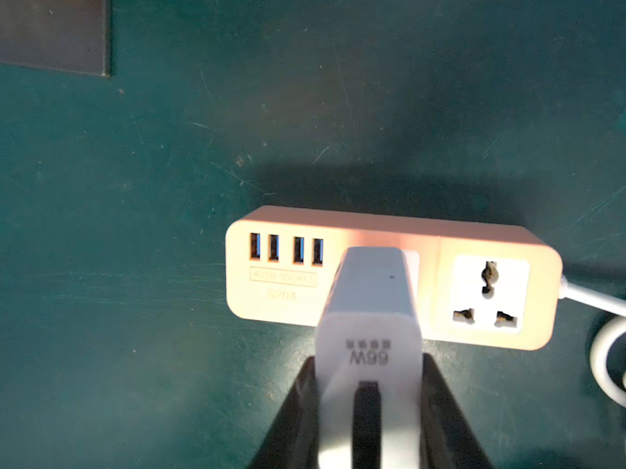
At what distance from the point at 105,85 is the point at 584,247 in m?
0.280

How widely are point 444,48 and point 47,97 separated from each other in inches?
8.99

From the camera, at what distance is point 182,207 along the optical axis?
0.197 metres

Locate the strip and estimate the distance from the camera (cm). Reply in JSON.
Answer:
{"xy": [399, 230], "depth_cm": 14.3}

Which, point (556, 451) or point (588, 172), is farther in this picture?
point (556, 451)

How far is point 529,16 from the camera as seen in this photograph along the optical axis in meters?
0.129

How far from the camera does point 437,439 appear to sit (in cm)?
7.2

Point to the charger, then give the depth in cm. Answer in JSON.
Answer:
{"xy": [368, 316], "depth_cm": 7.9}

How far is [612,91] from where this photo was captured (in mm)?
126

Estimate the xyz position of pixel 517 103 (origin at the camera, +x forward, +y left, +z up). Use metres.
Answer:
(0.139, -0.105, 0.062)

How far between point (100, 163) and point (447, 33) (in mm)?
209

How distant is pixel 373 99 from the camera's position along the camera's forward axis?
0.513ft

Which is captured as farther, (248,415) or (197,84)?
(248,415)

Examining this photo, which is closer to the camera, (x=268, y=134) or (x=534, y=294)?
(x=534, y=294)

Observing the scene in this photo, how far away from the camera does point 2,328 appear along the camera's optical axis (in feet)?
0.819

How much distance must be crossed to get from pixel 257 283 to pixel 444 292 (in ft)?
0.298

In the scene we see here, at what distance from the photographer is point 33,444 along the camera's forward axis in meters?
0.268

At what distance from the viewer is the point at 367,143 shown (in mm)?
162

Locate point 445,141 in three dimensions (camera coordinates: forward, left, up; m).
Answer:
(0.152, -0.071, 0.046)
